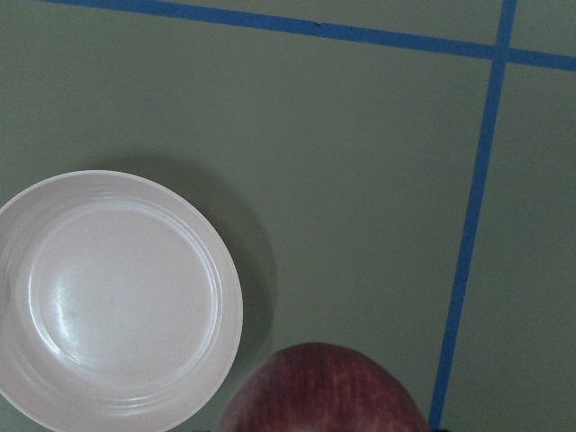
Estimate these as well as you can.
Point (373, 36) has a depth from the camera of 303 mm.
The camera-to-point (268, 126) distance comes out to 312 mm.
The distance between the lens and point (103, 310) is 322 mm.
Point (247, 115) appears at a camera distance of 311 mm.
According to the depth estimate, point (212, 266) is 312 mm from the camera.
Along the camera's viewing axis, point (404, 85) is 308 mm out.
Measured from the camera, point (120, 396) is 324 mm away.
